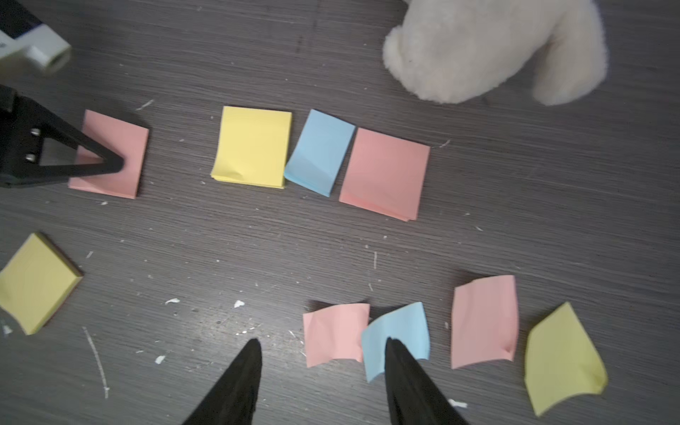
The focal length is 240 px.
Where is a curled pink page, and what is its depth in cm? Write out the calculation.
Location: (336, 325)
Endpoints: (304, 338), (362, 332)
Span in the image = √((362 - 304)² + (338 - 332)²) = 58 px
Actual span ≈ 6.0 cm
Depth = focal length · actual span / span in the image = 240 · 6.0 / 58 = 24.8 cm
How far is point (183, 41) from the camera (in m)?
0.284
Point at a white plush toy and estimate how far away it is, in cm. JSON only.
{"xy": [461, 45], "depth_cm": 17.8}
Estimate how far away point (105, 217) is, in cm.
27.9
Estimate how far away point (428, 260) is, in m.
0.247
